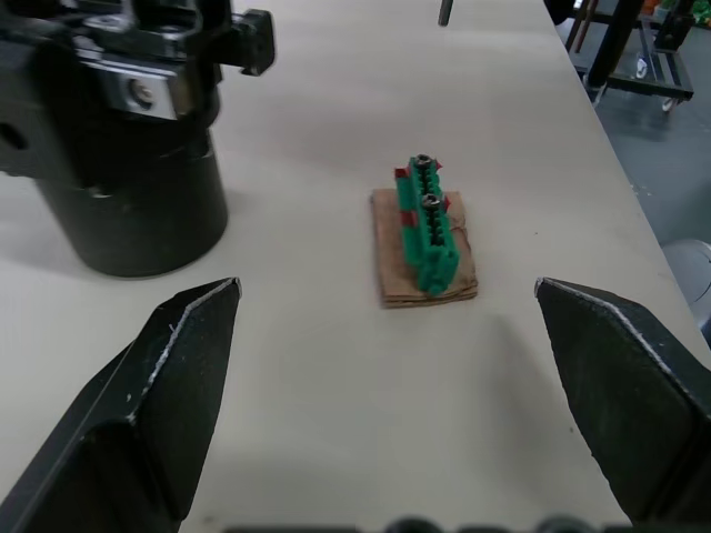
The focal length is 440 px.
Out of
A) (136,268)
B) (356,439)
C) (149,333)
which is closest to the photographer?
(149,333)

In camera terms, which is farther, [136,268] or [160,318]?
[136,268]

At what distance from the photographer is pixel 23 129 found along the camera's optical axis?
8.2cm

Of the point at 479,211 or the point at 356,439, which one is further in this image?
the point at 479,211

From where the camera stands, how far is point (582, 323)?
0.270 ft

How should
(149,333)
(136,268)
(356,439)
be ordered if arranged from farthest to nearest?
(136,268) → (356,439) → (149,333)

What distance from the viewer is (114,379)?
0.06 metres

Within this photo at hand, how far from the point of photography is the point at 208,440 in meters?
0.08

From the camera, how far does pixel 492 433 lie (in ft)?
0.31

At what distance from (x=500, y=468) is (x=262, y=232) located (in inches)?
3.71

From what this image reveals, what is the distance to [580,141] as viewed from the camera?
0.627 feet

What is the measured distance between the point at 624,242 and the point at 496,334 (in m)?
0.07

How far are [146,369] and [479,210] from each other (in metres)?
0.12

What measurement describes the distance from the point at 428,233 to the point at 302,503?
0.07m

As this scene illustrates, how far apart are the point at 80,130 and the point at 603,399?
107 millimetres

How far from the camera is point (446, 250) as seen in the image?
0.12m

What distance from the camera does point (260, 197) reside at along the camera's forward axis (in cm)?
15.4

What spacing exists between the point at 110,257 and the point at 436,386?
0.09 metres

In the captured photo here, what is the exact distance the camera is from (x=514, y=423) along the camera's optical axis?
0.315 feet

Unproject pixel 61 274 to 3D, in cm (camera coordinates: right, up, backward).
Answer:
(-8.3, -0.3, -12.4)

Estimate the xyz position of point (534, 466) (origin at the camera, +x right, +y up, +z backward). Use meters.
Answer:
(0.037, -0.041, -0.088)

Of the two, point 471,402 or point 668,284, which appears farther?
point 668,284

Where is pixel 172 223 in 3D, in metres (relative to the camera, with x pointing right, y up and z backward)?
(-0.049, 0.011, -0.120)
